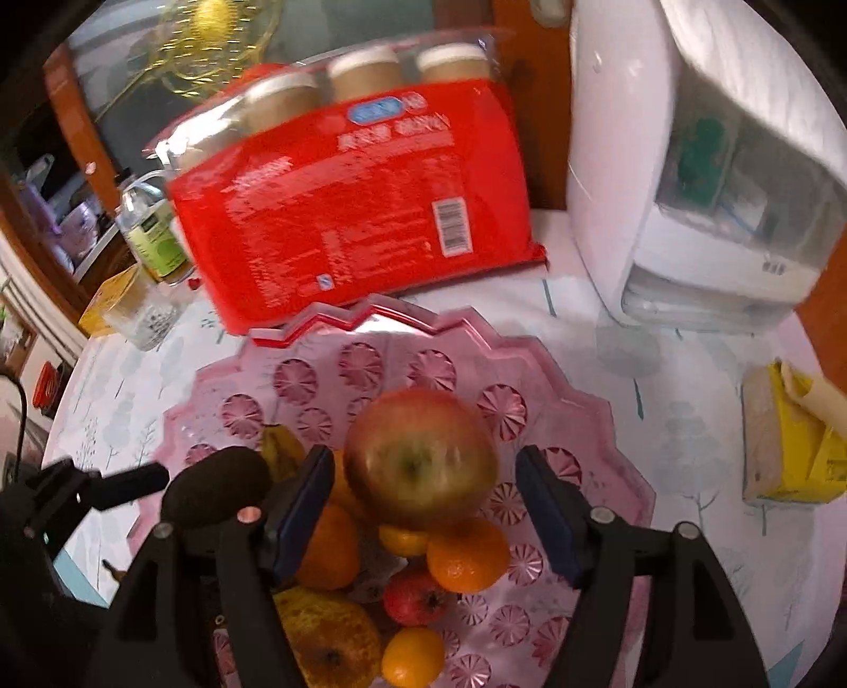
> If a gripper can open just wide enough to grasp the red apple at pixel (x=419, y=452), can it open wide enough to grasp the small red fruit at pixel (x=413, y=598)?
Yes
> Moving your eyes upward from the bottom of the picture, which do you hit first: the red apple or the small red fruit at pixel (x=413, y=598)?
The small red fruit
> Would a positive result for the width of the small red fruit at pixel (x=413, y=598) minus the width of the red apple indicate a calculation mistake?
Yes
